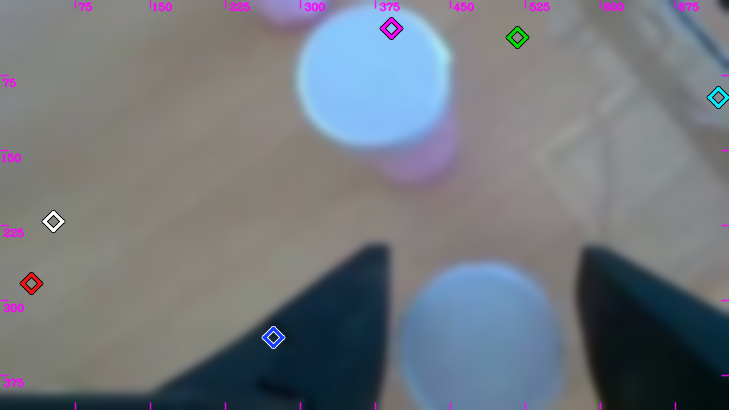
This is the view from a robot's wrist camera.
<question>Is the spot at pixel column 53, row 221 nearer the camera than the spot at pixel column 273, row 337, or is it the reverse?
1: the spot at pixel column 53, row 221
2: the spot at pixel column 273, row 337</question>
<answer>2</answer>
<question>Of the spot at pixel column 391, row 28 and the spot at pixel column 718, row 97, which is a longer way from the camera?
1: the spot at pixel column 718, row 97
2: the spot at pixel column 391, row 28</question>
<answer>1</answer>
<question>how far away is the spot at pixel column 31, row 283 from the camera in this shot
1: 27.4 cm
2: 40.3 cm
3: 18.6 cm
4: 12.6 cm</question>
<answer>3</answer>
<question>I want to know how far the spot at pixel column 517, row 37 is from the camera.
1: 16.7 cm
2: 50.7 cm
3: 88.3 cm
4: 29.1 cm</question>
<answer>1</answer>
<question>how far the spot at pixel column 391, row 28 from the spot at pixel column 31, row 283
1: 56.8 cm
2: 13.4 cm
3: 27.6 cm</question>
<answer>2</answer>
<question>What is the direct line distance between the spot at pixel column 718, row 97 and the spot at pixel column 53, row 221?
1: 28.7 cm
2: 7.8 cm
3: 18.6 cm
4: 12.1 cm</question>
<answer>3</answer>
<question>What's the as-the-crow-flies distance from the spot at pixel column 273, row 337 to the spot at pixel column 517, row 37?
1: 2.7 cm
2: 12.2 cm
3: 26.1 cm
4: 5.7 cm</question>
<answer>2</answer>
